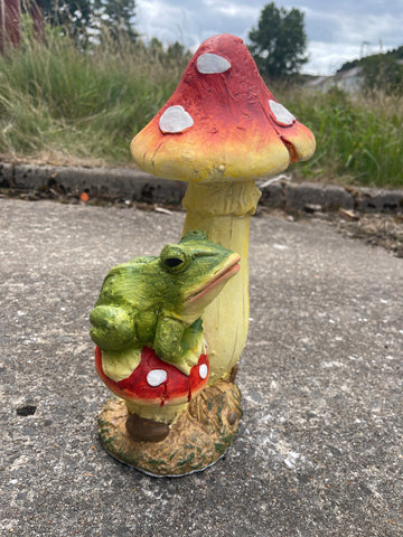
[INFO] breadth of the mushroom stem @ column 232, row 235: 6.7 cm
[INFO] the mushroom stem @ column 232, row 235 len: 18.1 cm
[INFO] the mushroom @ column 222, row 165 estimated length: 29.8 cm
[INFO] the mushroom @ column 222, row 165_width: 15.4 cm
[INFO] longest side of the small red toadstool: 8.8 cm
